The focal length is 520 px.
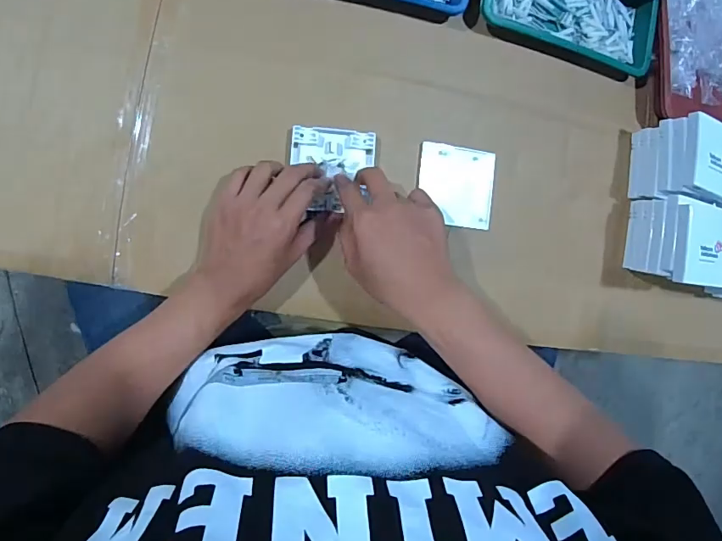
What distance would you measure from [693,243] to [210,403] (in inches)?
19.91

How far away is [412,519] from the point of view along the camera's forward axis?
0.27 metres

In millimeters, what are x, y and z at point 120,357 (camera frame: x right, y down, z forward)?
(-202, 75, 403)

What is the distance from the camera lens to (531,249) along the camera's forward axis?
598 mm

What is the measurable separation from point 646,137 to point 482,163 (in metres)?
0.23

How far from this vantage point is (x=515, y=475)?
336 millimetres

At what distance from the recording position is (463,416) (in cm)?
39.9

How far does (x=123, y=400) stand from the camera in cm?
38.7

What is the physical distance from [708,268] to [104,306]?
2.234ft

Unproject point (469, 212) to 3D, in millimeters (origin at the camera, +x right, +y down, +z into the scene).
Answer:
(119, -63, 562)

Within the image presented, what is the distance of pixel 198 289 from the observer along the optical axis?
463mm

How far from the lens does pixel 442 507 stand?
0.907 ft

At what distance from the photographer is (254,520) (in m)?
0.25

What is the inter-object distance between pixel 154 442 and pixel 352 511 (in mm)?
210

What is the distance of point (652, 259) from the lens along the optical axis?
21.23 inches

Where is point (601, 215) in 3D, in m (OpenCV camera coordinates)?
(0.303, -0.067, 0.602)
